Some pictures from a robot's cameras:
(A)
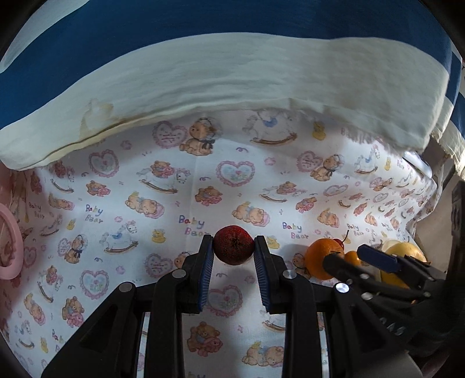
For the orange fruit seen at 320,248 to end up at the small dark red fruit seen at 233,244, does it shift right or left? left
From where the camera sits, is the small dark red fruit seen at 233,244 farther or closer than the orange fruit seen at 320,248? closer
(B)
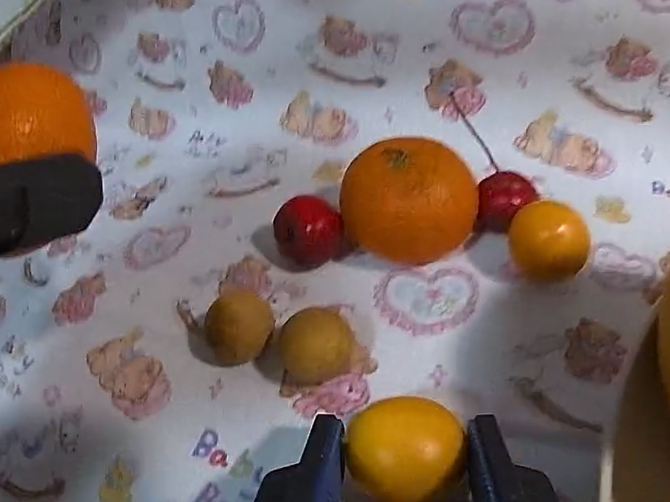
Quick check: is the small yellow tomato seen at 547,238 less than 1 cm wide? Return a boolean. false
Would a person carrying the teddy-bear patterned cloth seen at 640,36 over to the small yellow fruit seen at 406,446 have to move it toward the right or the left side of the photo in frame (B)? left
